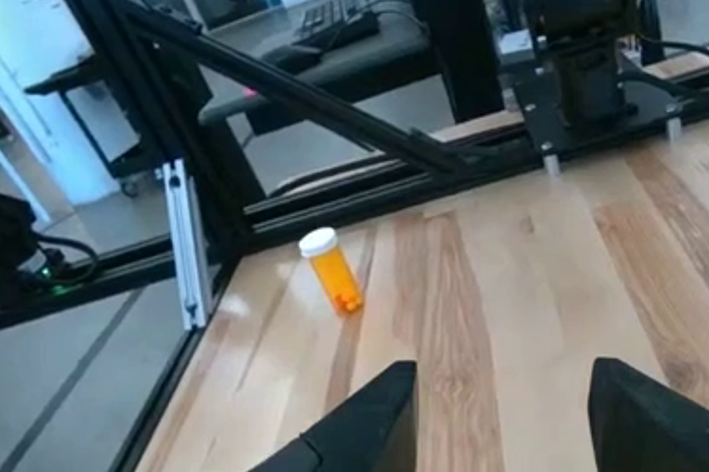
gripper to the small orange bottle: go left or go right?
Answer:
Left, I think.
Forward gap along the gripper's axis between gripper tips and the small orange bottle? Roughly is fine.
Answer:
Still 0.31 metres.
